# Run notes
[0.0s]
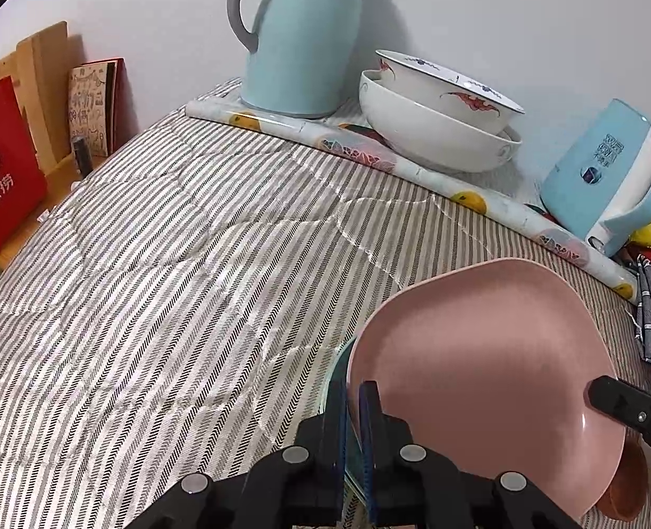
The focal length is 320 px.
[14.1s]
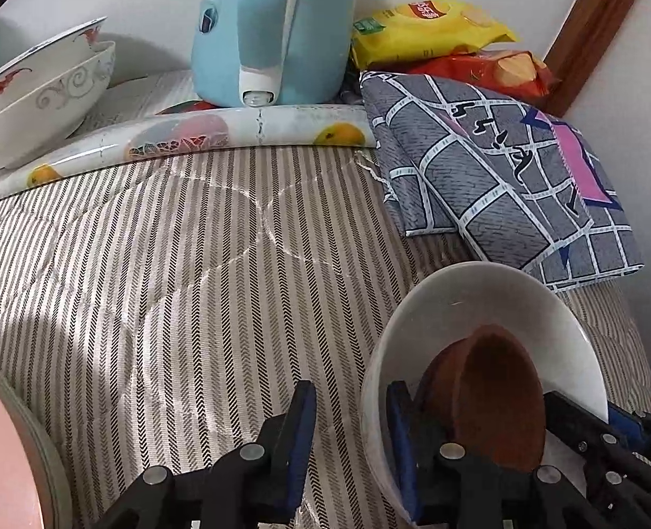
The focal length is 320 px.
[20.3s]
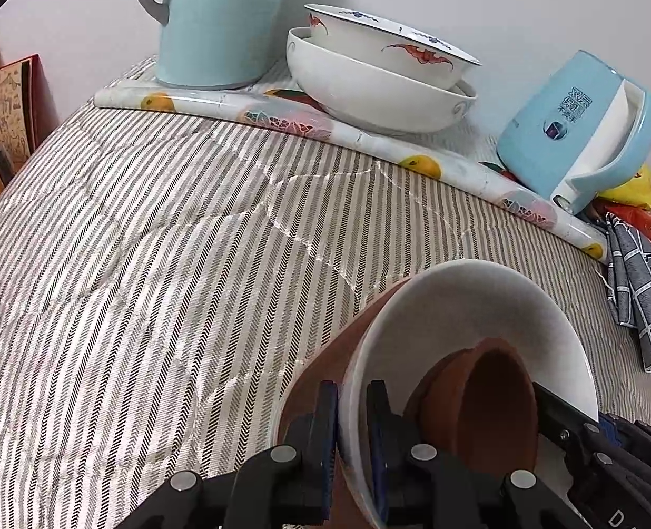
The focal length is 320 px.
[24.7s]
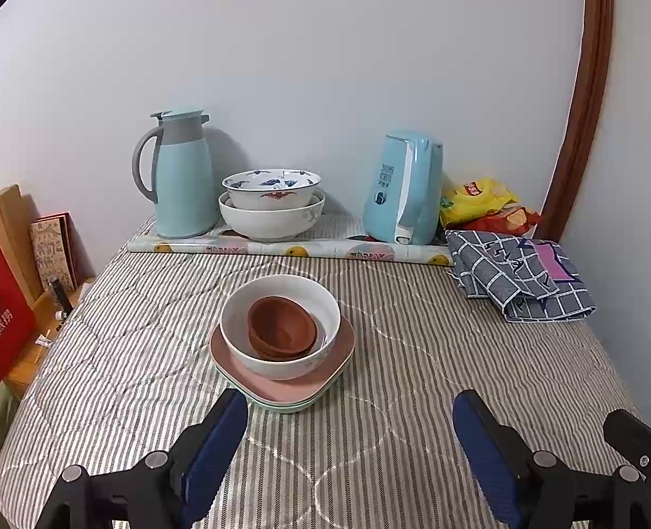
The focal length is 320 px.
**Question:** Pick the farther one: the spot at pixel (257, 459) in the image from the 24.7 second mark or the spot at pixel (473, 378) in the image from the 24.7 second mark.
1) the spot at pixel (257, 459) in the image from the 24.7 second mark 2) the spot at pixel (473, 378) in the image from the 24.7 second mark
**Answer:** 2

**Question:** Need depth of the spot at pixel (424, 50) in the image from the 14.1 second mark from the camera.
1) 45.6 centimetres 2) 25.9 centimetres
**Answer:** 2

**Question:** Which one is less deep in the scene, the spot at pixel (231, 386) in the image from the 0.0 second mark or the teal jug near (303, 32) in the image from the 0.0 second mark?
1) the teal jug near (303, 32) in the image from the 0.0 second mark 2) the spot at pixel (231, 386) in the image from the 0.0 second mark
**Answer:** 2

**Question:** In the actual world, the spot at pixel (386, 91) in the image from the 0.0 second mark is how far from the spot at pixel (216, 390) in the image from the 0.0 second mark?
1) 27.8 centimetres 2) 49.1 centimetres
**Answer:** 1

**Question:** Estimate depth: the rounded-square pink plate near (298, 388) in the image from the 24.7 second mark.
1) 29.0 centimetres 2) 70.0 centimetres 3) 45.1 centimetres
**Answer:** 1

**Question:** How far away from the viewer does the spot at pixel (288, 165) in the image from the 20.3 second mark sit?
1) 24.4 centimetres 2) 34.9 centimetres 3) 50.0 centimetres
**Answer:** 1

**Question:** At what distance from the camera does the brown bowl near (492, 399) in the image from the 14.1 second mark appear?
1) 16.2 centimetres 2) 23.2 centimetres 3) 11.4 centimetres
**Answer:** 3

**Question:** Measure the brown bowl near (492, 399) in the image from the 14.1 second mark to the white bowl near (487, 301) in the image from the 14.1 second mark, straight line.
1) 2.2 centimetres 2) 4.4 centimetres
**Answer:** 2

